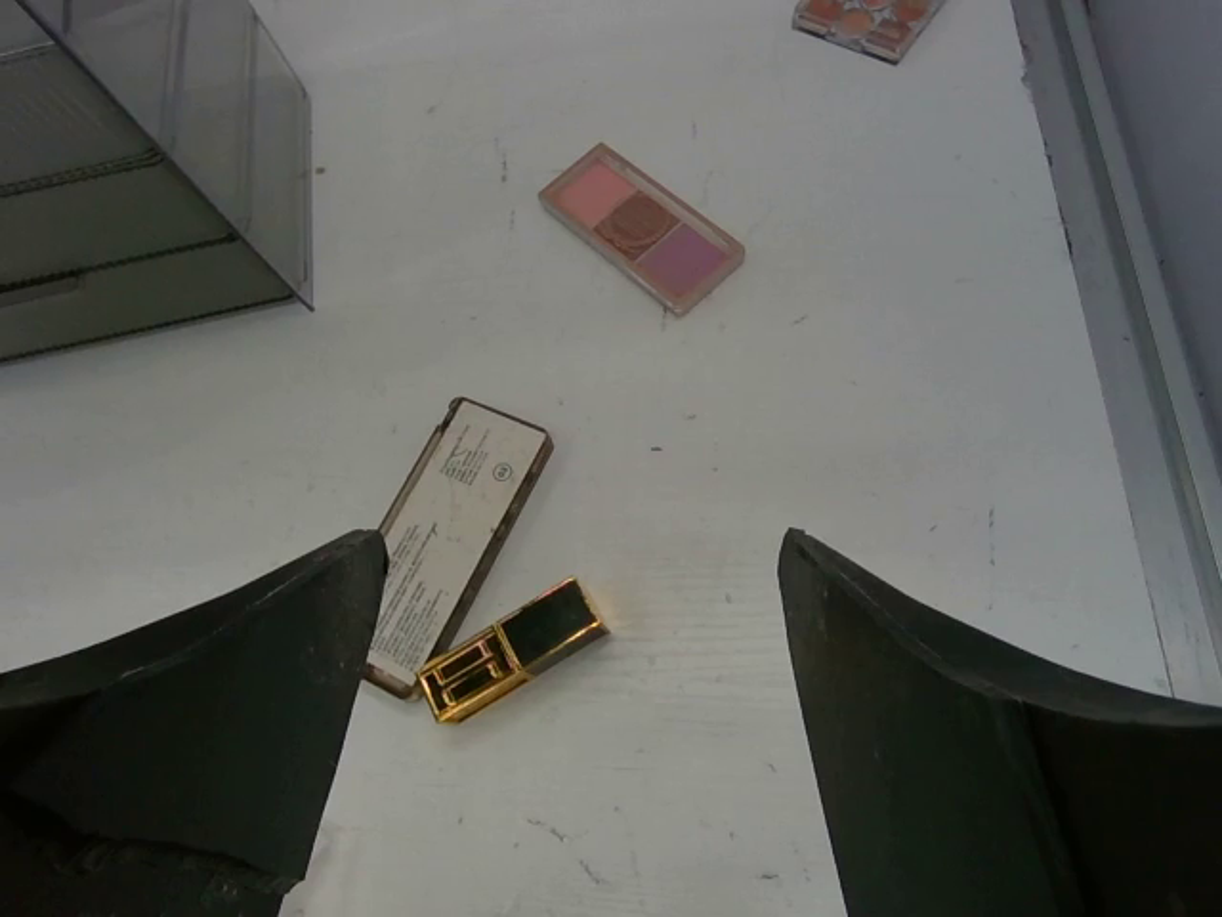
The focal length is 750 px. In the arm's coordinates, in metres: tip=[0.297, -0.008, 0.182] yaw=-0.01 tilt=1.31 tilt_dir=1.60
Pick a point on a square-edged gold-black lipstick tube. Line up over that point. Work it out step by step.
Square-edged gold-black lipstick tube: pixel (548, 629)
Going straight down, the gripper lands at: (659, 678)
Error right in the image ~ -0.040 m
Error up in the image ~ 0.016 m
Image right, in the arm's axes = (cos(yaw), sin(yaw)) = (cos(-0.01), sin(-0.01)) = (1.000, -0.010)
Image up, in the arm's axes = (-sin(yaw), cos(yaw)) = (0.010, 1.000)
Move = error right * image right + error up * image up = -0.040 * (1.000, -0.010) + 0.016 * (0.010, 1.000) = (-0.040, 0.016) m
New position = tip + move = (0.297, -0.008) + (-0.040, 0.016) = (0.257, 0.008) m
Distance to move = sqrt((-0.040)**2 + 0.016**2) = 0.043 m
Lined up already (within 0.02 m)? 0.043 >= 0.02, so no
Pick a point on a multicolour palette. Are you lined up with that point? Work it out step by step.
Multicolour palette: pixel (604, 199)
Going straight down, the gripper lands at: (659, 678)
Error right in the image ~ -0.020 m
Error up in the image ~ 0.236 m
Image right, in the arm's axes = (cos(yaw), sin(yaw)) = (cos(-0.01), sin(-0.01)) = (1.000, -0.010)
Image up, in the arm's axes = (-sin(yaw), cos(yaw)) = (0.010, 1.000)
Move = error right * image right + error up * image up = -0.020 * (1.000, -0.010) + 0.236 * (0.010, 1.000) = (-0.018, 0.236) m
New position = tip + move = (0.297, -0.008) + (-0.018, 0.236) = (0.279, 0.228) m
Distance to move = sqrt((-0.018)**2 + 0.236**2) = 0.237 m
Lined up (within 0.02 m)? 0.237 >= 0.02, so no
